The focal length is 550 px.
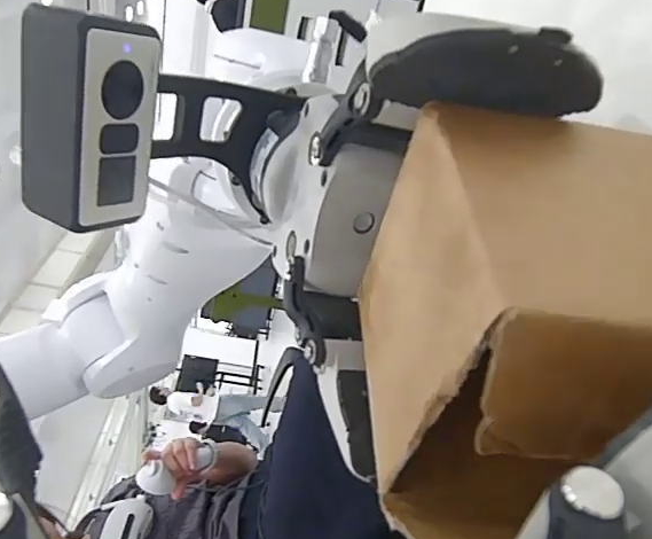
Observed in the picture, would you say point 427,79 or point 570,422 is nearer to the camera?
point 570,422

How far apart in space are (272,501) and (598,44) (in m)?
0.712

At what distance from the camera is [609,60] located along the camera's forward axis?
0.689ft

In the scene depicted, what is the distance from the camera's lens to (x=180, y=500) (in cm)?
96.3

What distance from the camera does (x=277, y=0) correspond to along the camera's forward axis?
82.6 centimetres

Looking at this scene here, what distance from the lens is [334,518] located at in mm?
689

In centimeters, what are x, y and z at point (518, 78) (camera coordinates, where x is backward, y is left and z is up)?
(-14.7, -4.9, 5.0)

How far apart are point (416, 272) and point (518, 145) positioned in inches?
1.60

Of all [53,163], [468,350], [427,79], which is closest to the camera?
[468,350]

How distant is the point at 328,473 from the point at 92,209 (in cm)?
58.5

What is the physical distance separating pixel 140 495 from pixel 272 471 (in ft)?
1.197

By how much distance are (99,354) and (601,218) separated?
0.489 metres

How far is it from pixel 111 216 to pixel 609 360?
15.6 centimetres

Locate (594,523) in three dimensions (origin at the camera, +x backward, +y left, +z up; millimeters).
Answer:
(-68, -35, -33)

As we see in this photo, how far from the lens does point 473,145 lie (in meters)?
0.137

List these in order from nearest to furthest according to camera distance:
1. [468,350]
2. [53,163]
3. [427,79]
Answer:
[468,350] → [427,79] → [53,163]

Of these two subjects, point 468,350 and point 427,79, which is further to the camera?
point 427,79

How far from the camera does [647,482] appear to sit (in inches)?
2.93

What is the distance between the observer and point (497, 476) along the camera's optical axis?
0.137m

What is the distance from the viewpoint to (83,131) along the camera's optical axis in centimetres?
16.8

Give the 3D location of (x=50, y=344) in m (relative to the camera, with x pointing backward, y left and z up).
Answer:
(-0.513, 0.271, -0.072)

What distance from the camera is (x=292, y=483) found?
0.722 m
